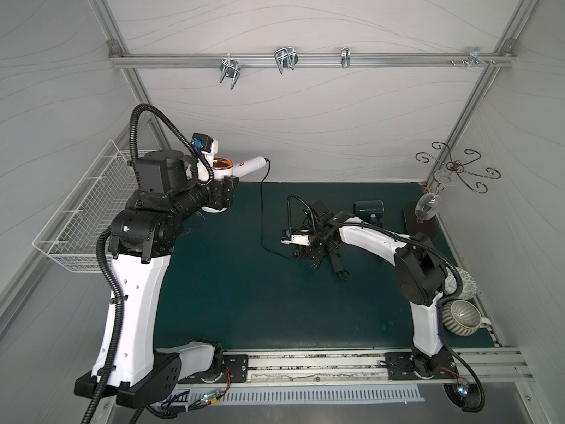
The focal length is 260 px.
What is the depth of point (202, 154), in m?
0.48
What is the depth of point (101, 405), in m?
0.69
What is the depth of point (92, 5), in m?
0.71
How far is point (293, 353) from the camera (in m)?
0.78
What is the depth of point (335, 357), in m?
0.78
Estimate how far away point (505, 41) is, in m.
0.79
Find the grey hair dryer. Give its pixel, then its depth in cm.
(333, 245), 97.7 cm
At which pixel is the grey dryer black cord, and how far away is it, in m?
(315, 266), 0.955 m
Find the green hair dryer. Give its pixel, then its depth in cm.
(377, 206), 106.5 cm
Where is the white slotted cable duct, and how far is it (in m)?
(228, 395), 0.710 m
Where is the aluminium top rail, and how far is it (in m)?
(507, 60), 0.804 m
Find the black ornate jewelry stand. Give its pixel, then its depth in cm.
(453, 173), 85.2 cm
